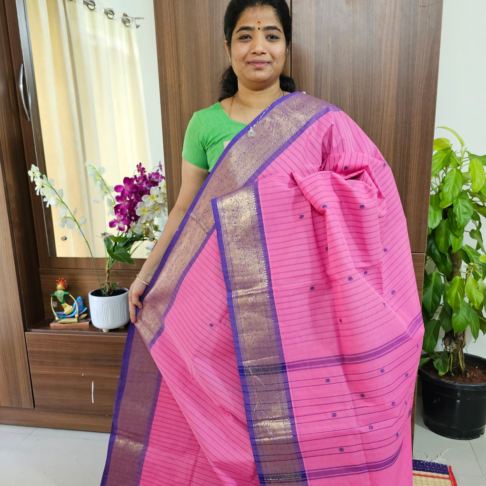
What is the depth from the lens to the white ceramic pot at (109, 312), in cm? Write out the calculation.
Opposite edges: (119, 287), (119, 327)
Real size across the line of sight ≈ 15.4 cm
Apparent size = 327 − 287 = 40 px
Focal length ≈ 530 px
Distance from the camera = focal length × real size ÷ apparent size = 530 × 15.4 ÷ 40 = 204.1 cm
